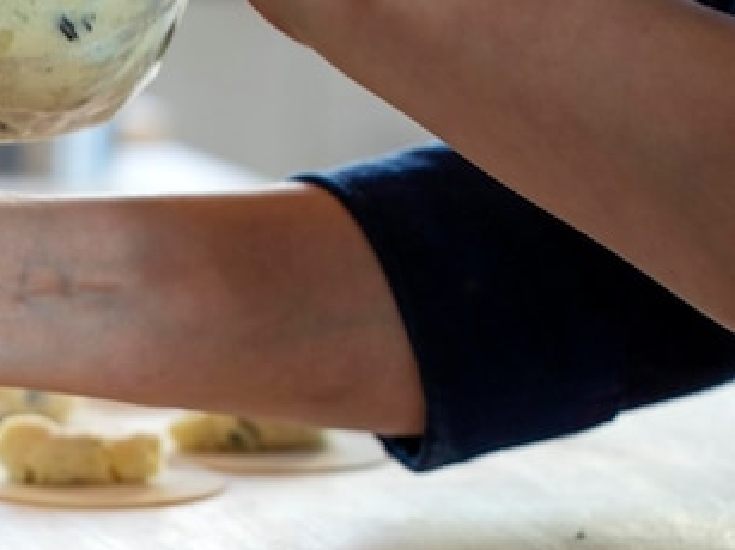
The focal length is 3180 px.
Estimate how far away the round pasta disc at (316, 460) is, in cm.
100.7
